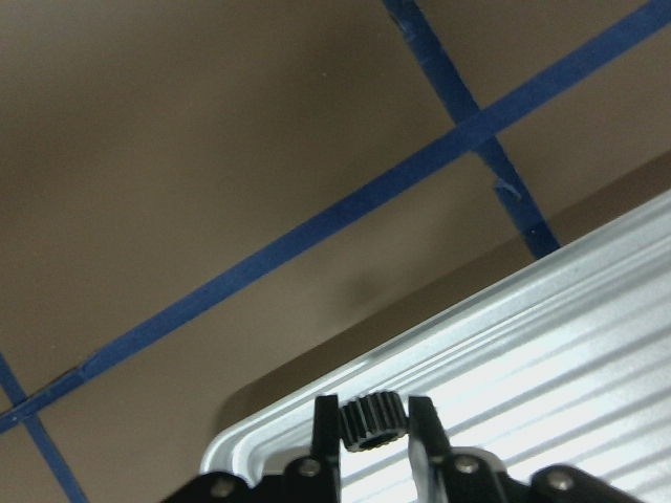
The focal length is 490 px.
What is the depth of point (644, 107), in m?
0.163
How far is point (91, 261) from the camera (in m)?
0.216
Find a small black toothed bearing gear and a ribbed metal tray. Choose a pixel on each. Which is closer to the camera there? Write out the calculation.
Small black toothed bearing gear: at (373, 421), depth ≈ 14.1 cm
Ribbed metal tray: at (543, 371), depth ≈ 17.7 cm
Depths: 14.1 < 17.7
Answer: small black toothed bearing gear
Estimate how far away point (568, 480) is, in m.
0.104
